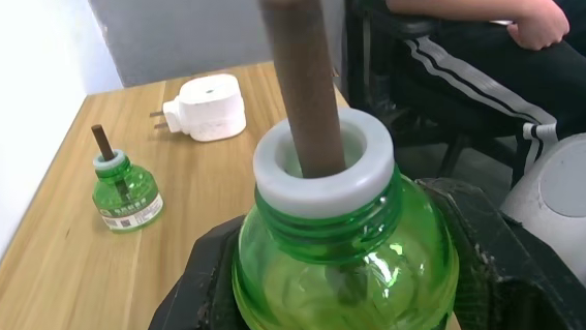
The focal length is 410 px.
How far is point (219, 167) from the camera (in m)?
0.338
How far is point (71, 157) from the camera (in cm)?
36.6
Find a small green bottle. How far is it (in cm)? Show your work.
Pixel: (126, 195)
Opposite edges: (92, 127), (141, 226)
Span in pixels = √((141 − 92)² + (226 − 127)²) = 110 px
Real span ≈ 7.3 cm
Depth = focal length × real span / span in pixels = 410 × 7.3 / 110 = 27.2 cm
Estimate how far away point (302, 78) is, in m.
0.060
